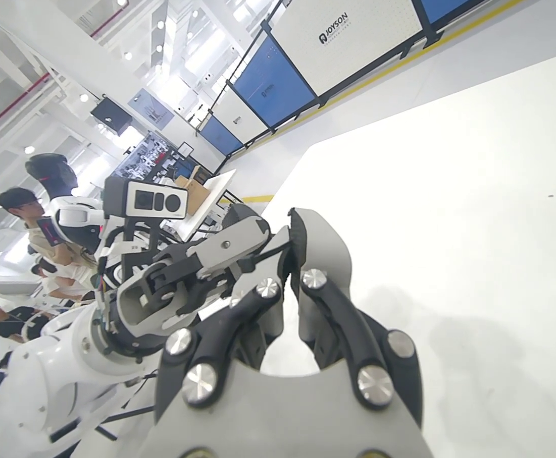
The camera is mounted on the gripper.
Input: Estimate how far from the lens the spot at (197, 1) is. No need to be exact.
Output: 415 centimeters
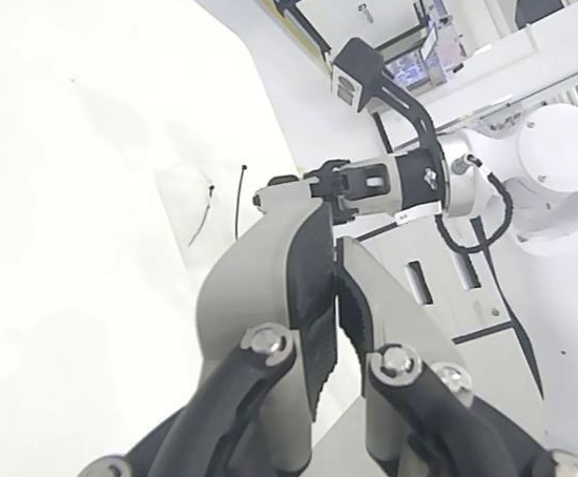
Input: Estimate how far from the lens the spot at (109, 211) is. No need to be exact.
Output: 37 centimeters
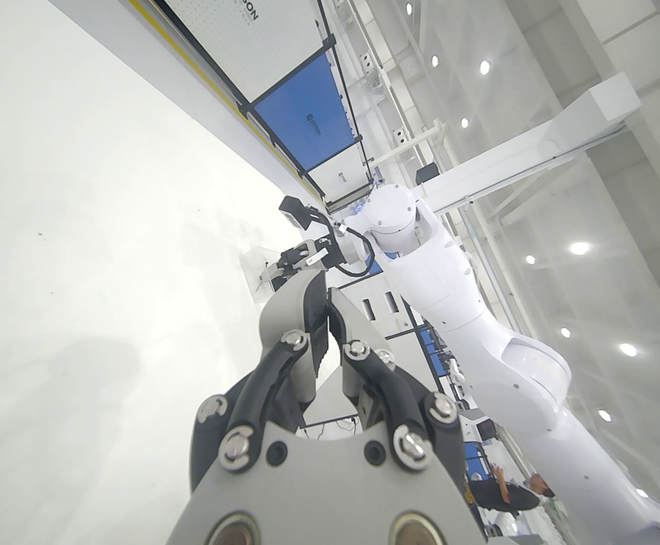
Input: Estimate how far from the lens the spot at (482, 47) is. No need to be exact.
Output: 299 centimeters
